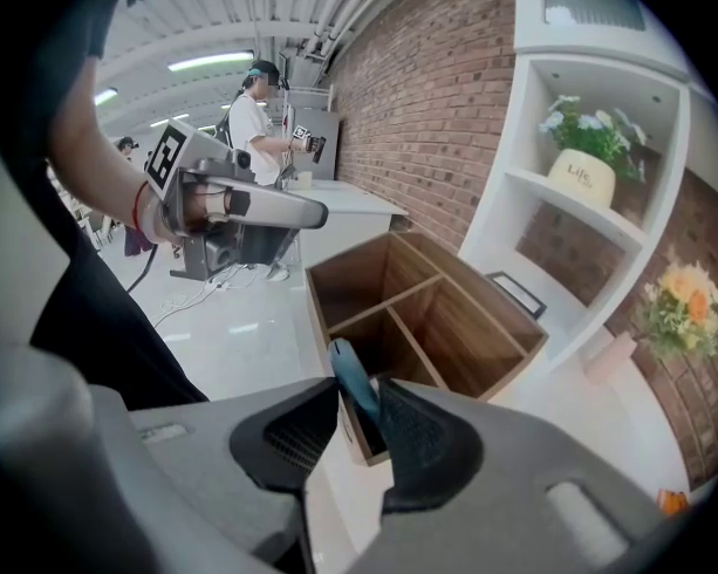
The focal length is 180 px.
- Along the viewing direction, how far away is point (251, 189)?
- Approximately 0.115m.
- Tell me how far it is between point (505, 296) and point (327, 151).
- Straight line: 2.263m.
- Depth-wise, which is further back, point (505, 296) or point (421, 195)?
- Point (421, 195) is the farther one.
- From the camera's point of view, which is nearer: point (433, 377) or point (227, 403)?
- Pretty sure it's point (227, 403).
